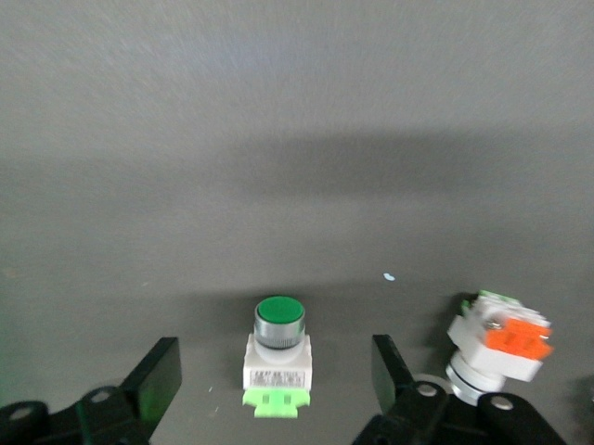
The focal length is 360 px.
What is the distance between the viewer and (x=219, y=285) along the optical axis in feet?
0.663

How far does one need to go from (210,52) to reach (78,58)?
59mm

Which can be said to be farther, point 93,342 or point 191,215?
point 93,342

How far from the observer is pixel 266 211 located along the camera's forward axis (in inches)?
7.38

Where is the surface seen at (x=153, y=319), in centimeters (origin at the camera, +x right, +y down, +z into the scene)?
(-8.5, 5.4, 20.9)

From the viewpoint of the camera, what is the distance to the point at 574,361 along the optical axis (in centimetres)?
22.8

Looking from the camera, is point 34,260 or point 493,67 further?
point 34,260

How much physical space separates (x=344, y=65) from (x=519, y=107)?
8.7 centimetres

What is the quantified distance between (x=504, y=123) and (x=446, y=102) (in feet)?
0.103

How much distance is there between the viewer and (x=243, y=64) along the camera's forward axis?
0.532 ft

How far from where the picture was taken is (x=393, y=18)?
0.157 metres

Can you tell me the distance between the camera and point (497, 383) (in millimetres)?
196

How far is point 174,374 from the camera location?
0.145 meters

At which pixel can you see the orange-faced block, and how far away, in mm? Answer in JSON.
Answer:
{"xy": [498, 341], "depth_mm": 185}

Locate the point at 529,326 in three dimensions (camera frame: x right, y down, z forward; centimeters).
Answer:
(11.8, 5.2, 18.4)

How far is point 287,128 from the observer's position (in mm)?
173

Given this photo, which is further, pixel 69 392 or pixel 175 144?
pixel 69 392

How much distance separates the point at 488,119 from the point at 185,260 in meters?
0.171
